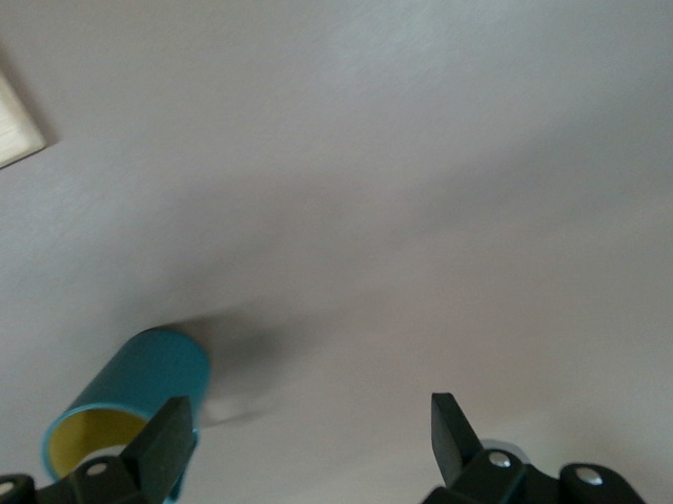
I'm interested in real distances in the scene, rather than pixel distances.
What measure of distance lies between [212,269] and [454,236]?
0.616ft

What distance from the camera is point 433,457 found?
381 mm

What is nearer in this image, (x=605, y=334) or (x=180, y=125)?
(x=180, y=125)

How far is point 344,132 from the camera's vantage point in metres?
0.285

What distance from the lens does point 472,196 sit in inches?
12.00

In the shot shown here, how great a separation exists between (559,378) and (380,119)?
0.912ft

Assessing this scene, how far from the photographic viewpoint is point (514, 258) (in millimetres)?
323

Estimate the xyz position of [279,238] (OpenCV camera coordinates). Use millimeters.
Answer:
(-45, -11, 307)

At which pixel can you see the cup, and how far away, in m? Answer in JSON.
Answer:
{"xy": [126, 404], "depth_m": 0.244}

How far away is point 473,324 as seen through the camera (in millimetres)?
339

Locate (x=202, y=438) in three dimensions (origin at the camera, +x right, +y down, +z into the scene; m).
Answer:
(-0.122, 0.166, 0.362)

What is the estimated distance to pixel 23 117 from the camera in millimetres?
271

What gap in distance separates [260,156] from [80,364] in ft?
0.751

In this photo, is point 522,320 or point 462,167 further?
point 522,320

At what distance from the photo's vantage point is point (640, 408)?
377 millimetres

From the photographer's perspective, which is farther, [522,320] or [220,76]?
[522,320]

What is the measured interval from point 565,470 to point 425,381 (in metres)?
0.265

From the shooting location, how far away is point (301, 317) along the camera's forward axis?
32.9cm
